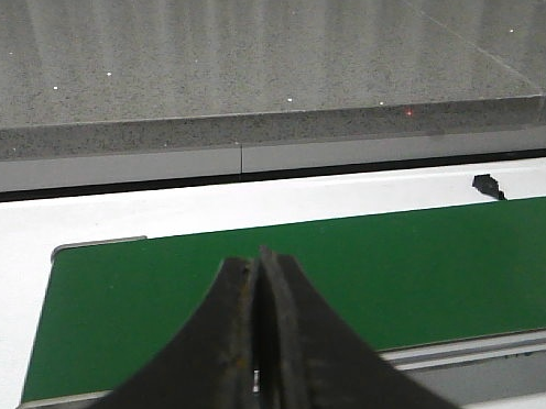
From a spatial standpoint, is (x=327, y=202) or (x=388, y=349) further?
(x=327, y=202)

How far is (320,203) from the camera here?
0.639m

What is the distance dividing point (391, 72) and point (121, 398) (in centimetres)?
71.2

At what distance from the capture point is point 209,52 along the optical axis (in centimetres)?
79.5

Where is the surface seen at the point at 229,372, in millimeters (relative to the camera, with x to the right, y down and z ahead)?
(-6, 22, 74)

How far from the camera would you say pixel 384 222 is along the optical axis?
0.494 meters

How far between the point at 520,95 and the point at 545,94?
0.107 feet

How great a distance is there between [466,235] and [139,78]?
45.9 centimetres

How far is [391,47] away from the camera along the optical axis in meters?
0.813

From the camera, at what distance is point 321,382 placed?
0.235 ft

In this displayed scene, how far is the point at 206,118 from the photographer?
616mm

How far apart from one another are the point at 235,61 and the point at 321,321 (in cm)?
71.3

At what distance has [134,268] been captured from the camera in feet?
1.449

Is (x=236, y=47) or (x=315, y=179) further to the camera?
(x=236, y=47)

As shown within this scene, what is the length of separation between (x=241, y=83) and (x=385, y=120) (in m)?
0.192

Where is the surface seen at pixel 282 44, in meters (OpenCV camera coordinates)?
(0.015, -0.248, 0.824)

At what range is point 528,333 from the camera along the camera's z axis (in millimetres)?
391

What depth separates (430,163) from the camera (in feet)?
2.347

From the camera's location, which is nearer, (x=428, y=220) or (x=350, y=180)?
(x=428, y=220)

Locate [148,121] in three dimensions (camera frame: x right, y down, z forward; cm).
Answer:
(-14.2, -9.5, 60.7)

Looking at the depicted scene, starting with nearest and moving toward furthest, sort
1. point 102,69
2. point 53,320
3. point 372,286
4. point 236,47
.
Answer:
1. point 53,320
2. point 372,286
3. point 102,69
4. point 236,47

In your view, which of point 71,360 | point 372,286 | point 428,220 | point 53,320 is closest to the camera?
point 71,360

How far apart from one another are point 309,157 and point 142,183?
0.211 metres
